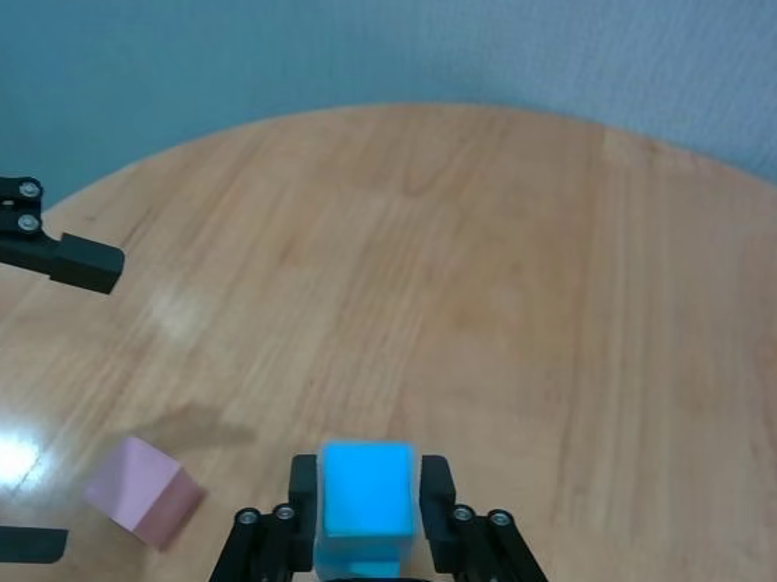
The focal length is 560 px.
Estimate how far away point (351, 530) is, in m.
0.159
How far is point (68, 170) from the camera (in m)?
0.923
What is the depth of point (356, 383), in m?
0.272
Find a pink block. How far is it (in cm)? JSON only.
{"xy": [140, 487], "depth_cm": 21.6}
